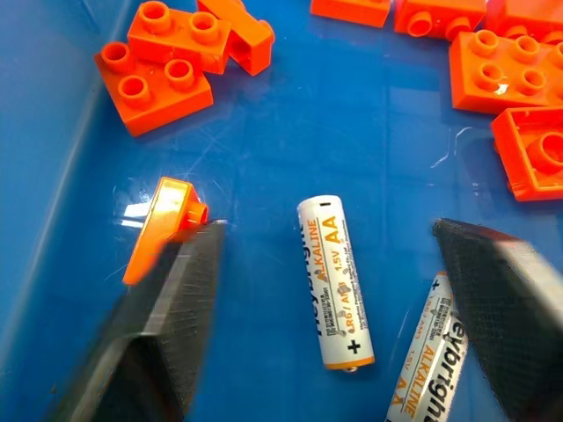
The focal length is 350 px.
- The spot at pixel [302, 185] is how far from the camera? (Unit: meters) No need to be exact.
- Maybe 0.13 m.
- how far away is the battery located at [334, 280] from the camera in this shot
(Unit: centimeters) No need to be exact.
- Its depth is about 10 cm.
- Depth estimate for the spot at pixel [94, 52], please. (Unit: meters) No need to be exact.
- Roughly 0.13 m.
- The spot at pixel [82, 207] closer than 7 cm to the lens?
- no
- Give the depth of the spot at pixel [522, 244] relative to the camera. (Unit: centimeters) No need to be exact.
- Maybe 7 cm.
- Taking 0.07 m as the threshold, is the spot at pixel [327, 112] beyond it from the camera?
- yes
